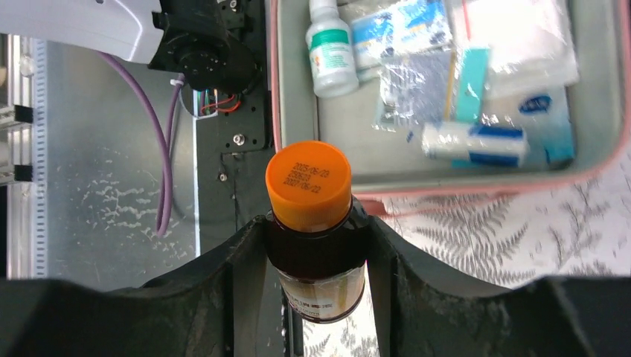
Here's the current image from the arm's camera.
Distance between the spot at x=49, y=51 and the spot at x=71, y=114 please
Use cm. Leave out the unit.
13.8

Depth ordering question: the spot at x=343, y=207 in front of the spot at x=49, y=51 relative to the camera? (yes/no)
yes

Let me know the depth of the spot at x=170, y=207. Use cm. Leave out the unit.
44.8

